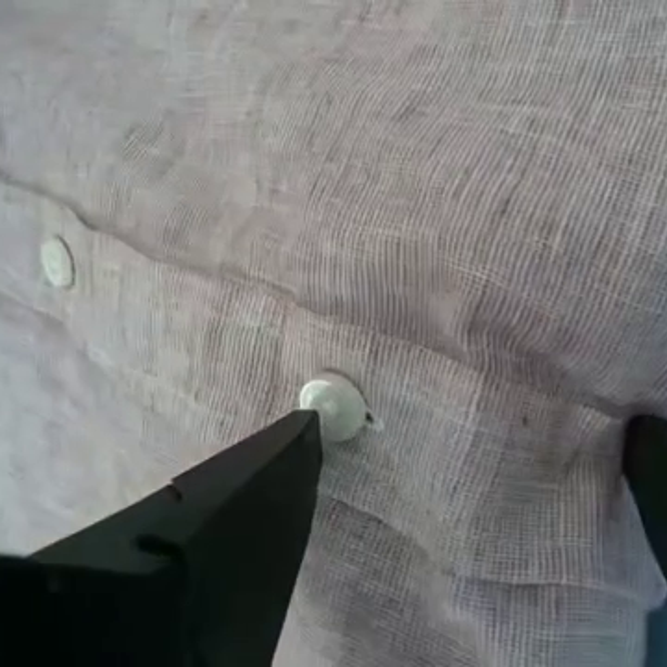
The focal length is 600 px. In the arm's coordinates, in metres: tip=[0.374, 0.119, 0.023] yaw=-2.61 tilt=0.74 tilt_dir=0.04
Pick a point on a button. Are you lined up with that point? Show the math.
Button: pixel (332, 399)
Where the gripper would land if lowered straight down: (474, 438)
Gap right in the picture: about -0.024 m
Gap up in the picture: about 0.006 m
Picture right, in the arm's axes = (cos(yaw), sin(yaw)) = (cos(-2.61), sin(-2.61)) = (-0.862, -0.507)
Picture up, in the arm's axes = (-sin(yaw), cos(yaw)) = (0.507, -0.862)
Move = gap right * picture right + gap up * picture up = -0.024 * (-0.862, -0.507) + 0.006 * (0.507, -0.862) = (0.024, 0.007) m
New position = tip + move = (0.374, 0.119) + (0.024, 0.007) = (0.398, 0.126) m
Distance to move = sqrt(0.024^2 + 0.007^2) = 0.025 m
Lined up (within 0.02 m)? 0.025 >= 0.02, so no
